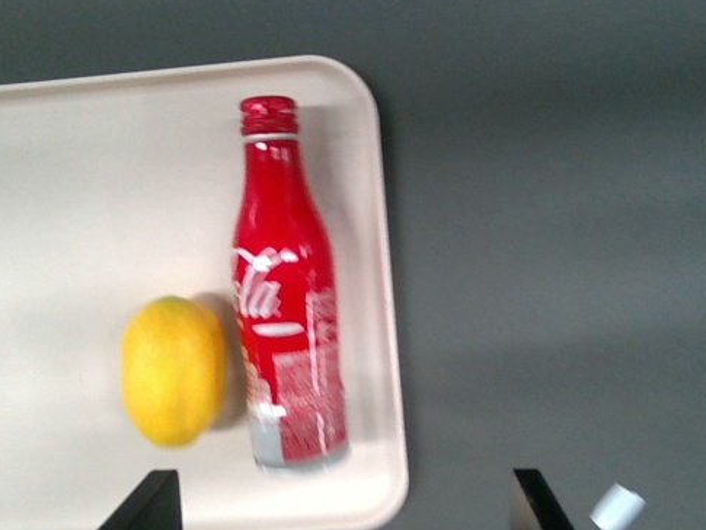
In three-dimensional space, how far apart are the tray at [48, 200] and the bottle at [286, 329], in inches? 6.3 inches
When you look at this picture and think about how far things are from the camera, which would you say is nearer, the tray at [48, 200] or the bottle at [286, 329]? the bottle
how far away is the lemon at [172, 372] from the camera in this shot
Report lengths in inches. 10.8 inches
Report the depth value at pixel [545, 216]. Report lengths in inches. 12.1 inches
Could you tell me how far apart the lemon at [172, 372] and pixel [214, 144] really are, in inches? 4.9 inches
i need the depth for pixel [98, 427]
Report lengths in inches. 13.2 inches
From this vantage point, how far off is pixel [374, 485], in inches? 13.0 inches
